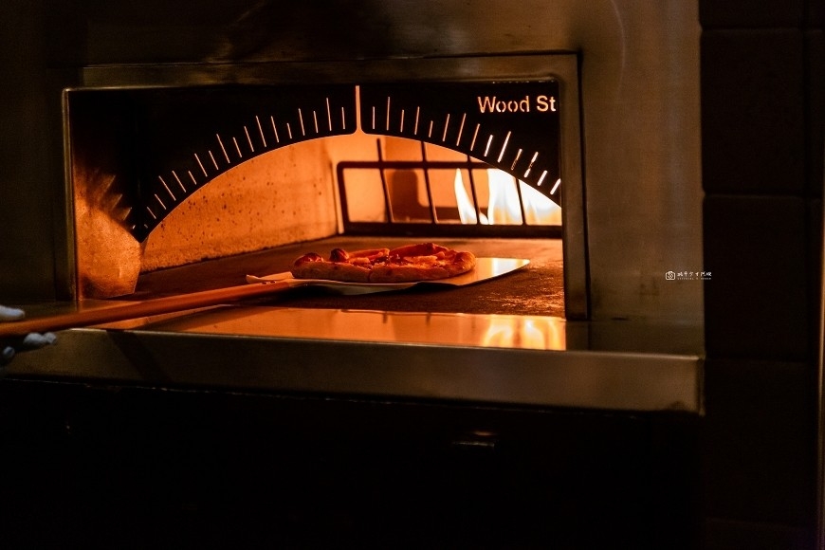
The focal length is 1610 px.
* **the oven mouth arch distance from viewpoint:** 230 cm
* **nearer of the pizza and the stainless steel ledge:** the stainless steel ledge
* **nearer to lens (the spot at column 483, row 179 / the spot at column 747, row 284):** the spot at column 747, row 284
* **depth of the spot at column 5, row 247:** 235 cm
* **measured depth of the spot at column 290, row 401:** 210 cm
